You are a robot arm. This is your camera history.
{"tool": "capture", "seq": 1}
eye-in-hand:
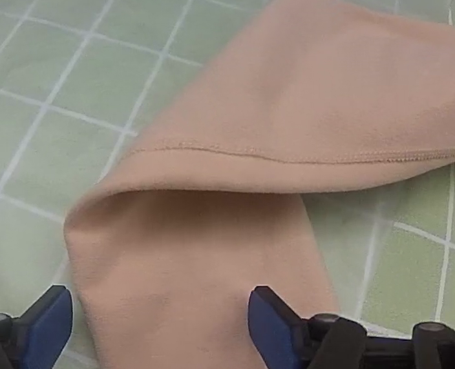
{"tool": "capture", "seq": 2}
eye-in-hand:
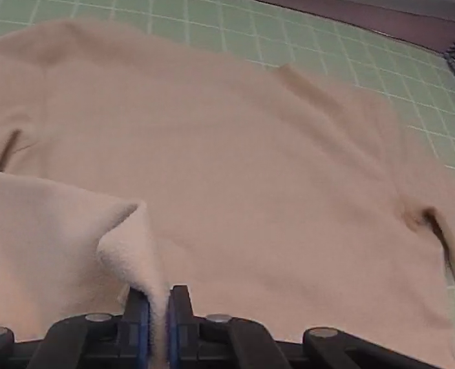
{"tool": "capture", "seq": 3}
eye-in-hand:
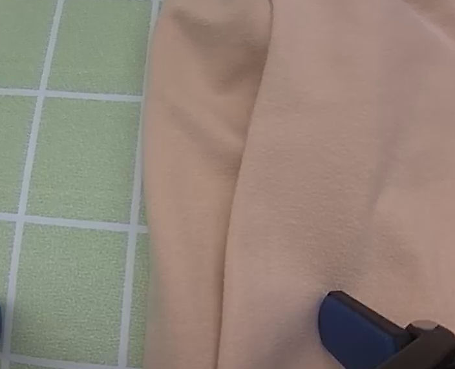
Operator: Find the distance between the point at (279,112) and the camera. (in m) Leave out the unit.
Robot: 0.150
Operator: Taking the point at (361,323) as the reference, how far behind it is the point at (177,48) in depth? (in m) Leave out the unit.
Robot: 0.049
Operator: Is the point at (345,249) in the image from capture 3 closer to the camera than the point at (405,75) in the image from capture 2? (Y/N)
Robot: Y
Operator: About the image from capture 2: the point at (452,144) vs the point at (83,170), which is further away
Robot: point at (452,144)
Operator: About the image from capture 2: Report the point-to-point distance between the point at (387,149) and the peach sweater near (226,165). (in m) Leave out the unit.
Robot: 0.170
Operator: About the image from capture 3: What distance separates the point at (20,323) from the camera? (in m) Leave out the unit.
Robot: 0.141
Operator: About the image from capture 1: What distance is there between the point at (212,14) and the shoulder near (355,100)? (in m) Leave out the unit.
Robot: 0.097
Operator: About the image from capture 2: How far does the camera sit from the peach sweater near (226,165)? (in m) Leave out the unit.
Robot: 0.373
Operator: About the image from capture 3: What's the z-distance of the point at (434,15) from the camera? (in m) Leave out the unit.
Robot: 0.187
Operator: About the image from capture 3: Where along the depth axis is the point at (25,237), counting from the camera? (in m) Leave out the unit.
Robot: 0.149
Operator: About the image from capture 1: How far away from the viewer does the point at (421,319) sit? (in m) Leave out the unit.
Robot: 0.190
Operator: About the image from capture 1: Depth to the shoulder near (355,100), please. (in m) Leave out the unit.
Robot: 0.191
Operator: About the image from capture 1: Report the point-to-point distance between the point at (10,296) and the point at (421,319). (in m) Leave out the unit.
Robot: 0.168
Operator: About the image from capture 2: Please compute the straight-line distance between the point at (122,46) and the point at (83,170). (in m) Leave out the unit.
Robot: 0.136
